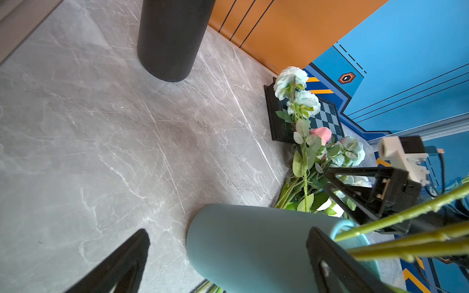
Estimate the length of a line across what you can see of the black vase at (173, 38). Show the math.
Actual size ≈ 9.7 cm
Edge pixels: (138, 34), (201, 42)
Size in the image = √((201 − 138)² + (42 − 34)²) = 64 px
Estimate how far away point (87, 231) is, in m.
0.20
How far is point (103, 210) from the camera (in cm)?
21.7
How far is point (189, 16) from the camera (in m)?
0.22
